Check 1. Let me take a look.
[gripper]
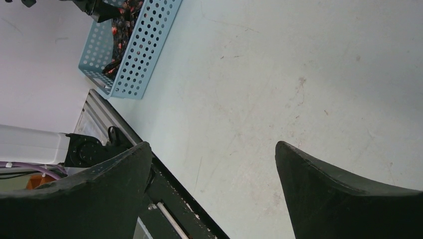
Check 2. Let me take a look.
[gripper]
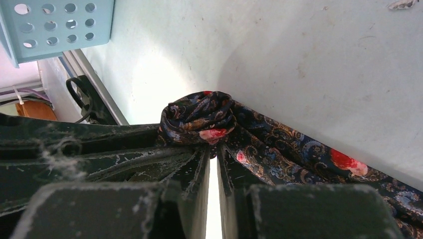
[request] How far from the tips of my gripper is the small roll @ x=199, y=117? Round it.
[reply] 3 centimeters.
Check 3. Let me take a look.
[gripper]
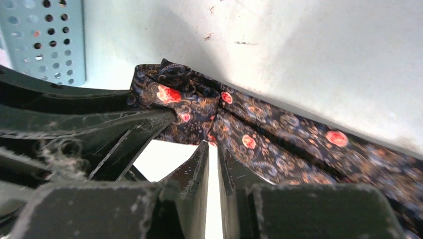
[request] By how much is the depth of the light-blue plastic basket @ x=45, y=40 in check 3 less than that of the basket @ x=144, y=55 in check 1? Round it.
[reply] 23 centimeters.
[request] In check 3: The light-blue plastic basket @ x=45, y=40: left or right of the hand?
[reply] Left.
